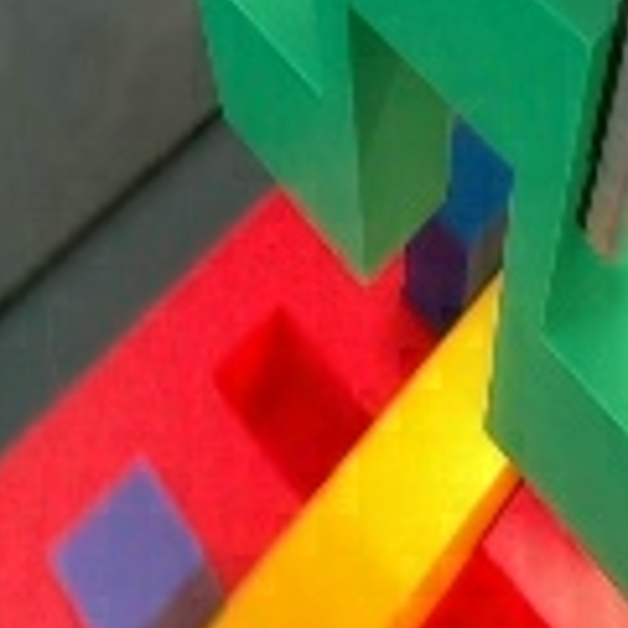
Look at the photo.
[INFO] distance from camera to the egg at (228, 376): Not in this picture
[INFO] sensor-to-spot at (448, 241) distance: 0.262 m
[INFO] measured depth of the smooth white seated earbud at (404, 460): No smooth white seated earbud in view
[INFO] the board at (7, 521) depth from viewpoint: 0.294 m
